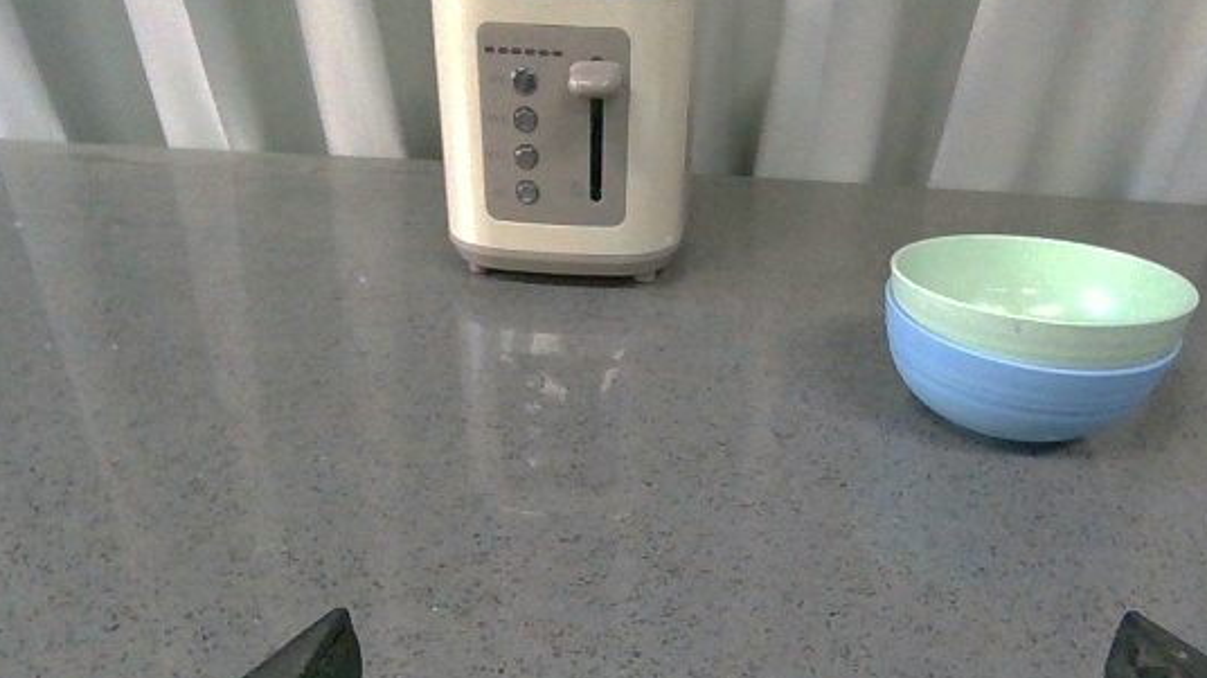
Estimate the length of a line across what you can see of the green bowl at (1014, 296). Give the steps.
Actual span ≈ 11.8 cm
Edges: (891, 283), (1186, 320)
Span in the image = √((1186 − 891)² + (320 − 283)²) = 297 px
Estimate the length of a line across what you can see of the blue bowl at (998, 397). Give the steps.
Actual span ≈ 10.9 cm
Edges: (889, 348), (1140, 403)
Span in the image = √((1140 − 889)² + (403 − 348)²) = 257 px
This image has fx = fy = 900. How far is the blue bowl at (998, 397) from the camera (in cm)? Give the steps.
Distance from the camera = focal length × actual span ÷ span in the image = 900 × 10.9 ÷ 257 = 38.2 cm
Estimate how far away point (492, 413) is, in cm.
43.2
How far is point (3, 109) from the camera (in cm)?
81.3
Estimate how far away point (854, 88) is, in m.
0.757
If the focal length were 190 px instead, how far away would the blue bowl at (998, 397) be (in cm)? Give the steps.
Distance from the camera = focal length × actual span ÷ span in the image = 190 × 10.9 ÷ 257 = 8.1 cm
